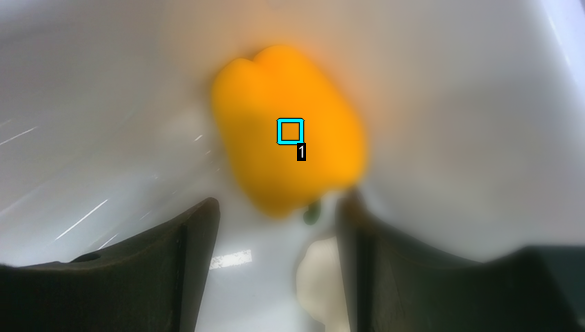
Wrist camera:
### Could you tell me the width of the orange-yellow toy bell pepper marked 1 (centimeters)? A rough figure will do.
approx. 7 cm

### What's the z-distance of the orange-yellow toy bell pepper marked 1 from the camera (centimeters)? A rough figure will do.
approx. 14 cm

